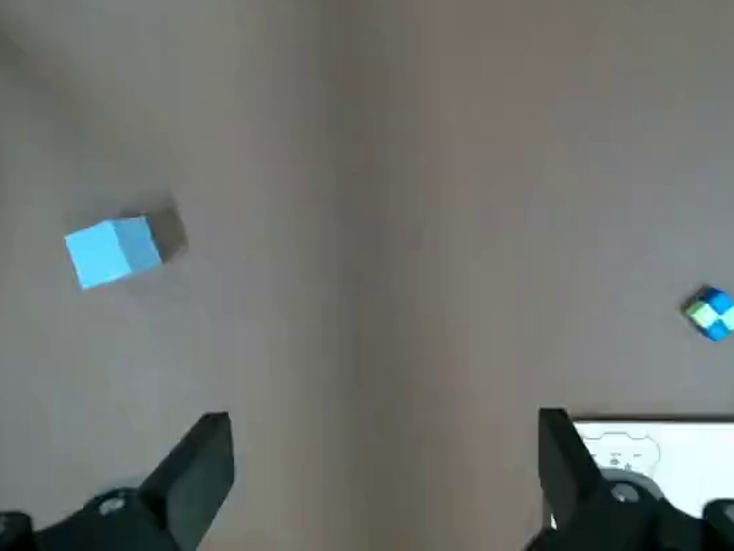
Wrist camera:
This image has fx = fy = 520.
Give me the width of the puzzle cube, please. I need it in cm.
A gripper closing on the puzzle cube needs an opening of about 5.0 centimetres.
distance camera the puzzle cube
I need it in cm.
The estimated depth of the puzzle cube from the camera is 54.6 centimetres.
